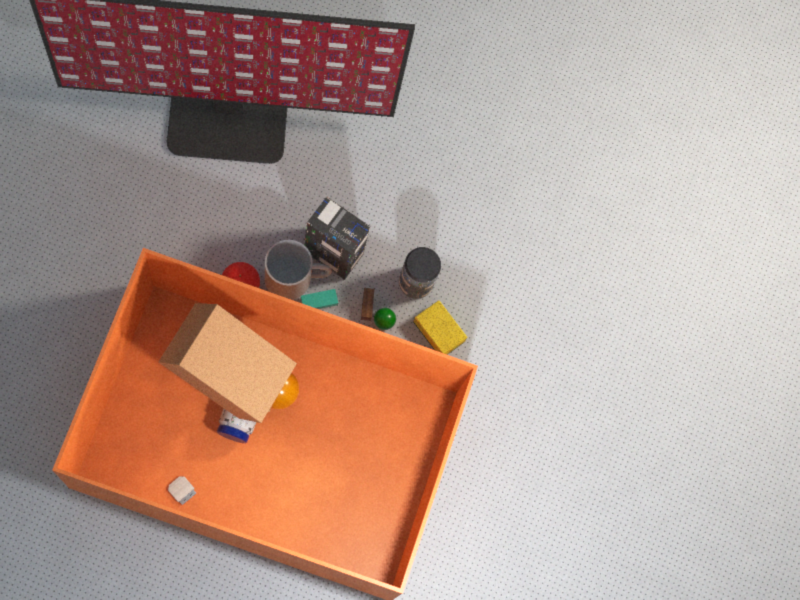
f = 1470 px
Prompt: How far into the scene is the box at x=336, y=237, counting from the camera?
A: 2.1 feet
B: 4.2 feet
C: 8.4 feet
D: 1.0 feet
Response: C

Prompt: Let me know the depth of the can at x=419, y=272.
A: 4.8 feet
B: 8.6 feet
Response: B

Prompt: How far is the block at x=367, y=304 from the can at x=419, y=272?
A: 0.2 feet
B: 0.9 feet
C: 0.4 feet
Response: C

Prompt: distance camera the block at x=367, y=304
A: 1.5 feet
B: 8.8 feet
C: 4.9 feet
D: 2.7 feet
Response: B

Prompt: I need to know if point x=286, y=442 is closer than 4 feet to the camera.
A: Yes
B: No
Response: B

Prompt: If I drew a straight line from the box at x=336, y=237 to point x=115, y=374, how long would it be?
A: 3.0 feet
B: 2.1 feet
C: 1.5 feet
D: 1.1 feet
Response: C

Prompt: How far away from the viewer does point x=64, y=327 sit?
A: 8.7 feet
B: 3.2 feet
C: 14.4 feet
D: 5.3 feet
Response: A

